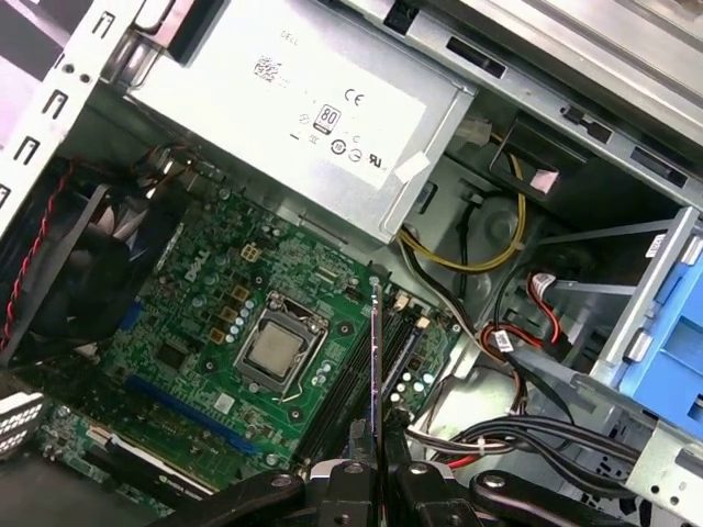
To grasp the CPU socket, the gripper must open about 2 inches.
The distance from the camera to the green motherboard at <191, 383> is 13 inches.
